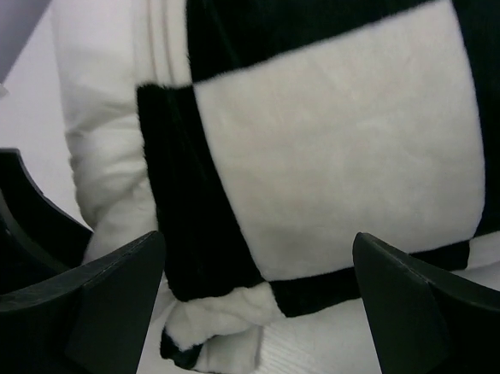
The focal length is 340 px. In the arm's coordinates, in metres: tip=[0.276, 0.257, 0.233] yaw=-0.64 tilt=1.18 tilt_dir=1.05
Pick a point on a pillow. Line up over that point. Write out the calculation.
Pillow: pixel (98, 116)
Going straight down, the gripper lands at: (315, 267)
Gap right in the picture ≈ -0.114 m
Gap up in the picture ≈ 0.087 m
Picture right, in the arm's axes = (cos(yaw), sin(yaw)) = (cos(-0.64), sin(-0.64)) = (0.802, -0.597)
Picture up, in the arm's axes = (-sin(yaw), cos(yaw)) = (0.597, 0.802)
Move = gap right × picture right + gap up × picture up = -0.114 × (0.802, -0.597) + 0.087 × (0.597, 0.802) = (-0.039, 0.138) m
Target = tip + move = (0.276, 0.257) + (-0.039, 0.138) = (0.237, 0.395) m
Length of the move = √((-0.039)² + 0.138²) = 0.143 m
Lined up before moving (within 0.02 m)? 0.143 ≥ 0.02, so no
